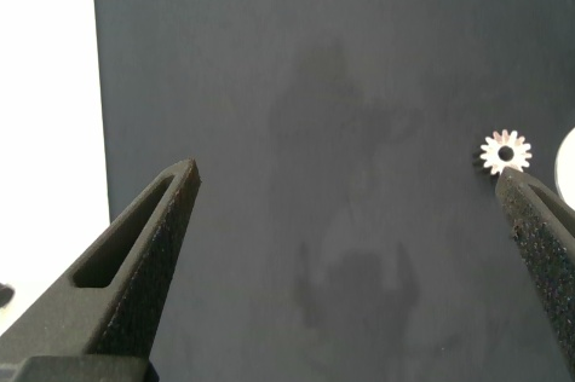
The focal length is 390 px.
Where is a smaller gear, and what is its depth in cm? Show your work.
Location: (505, 148)
Opposite edges: (481, 154), (531, 148)
Size in the image = sqrt((531 - 481)**2 + (154 - 148)**2) = 50 px
Real size ~ 4.9 cm
Depth = focal length * real size / size in the image = 390 * 4.9 / 50 = 38.2 cm
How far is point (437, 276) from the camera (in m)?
0.42
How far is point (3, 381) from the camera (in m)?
0.07
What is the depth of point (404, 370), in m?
0.41
